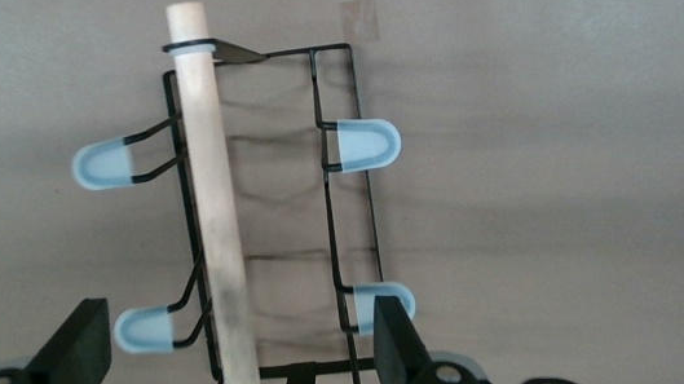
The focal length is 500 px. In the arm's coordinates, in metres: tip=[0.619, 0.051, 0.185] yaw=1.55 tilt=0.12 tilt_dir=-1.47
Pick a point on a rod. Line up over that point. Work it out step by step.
Rod: at (215, 219)
Spot straight below the gripper: (252, 287)
Gap right in the image ≈ -0.012 m
Gap up in the image ≈ 0.027 m
Image right, in the arm's axes = (cos(yaw), sin(yaw)) = (cos(1.55), sin(1.55)) = (0.021, 1.000)
Image up, in the arm's axes = (-sin(yaw), cos(yaw)) = (-1.000, 0.021)
Move = gap right · image right + gap up · image up = -0.012 · (0.021, 1.000) + 0.027 · (-1.000, 0.021) = (-0.027, -0.011) m
Target = tip + move = (0.619, 0.051) + (-0.027, -0.011) = (0.592, 0.040) m
Length of the move = √((-0.027)² + (-0.011)²) = 0.029 m
Lined up before moving (within 0.02 m)? 0.029 ≥ 0.02, so no
